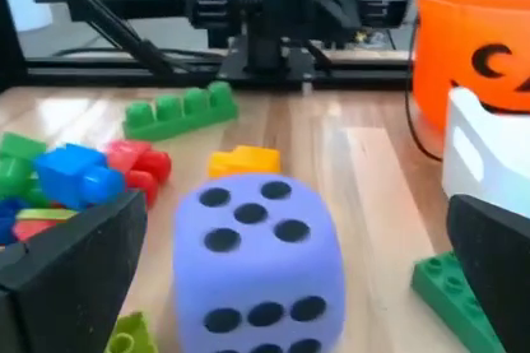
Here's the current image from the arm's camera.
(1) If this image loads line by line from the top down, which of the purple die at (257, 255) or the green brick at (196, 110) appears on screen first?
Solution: The green brick
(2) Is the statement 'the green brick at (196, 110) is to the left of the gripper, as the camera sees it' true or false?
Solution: True
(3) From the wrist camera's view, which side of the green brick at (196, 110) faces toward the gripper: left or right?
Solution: Right
